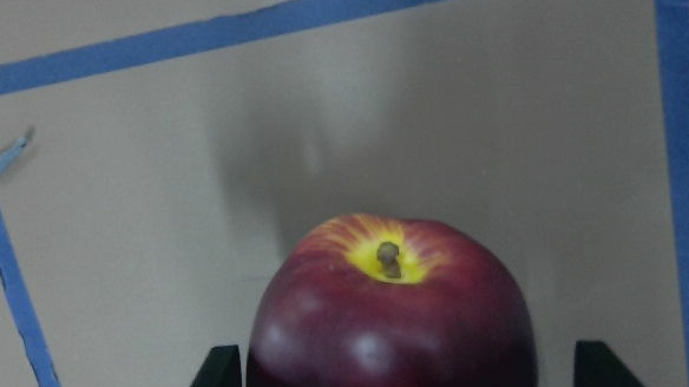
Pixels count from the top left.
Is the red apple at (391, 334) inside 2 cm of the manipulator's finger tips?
nope
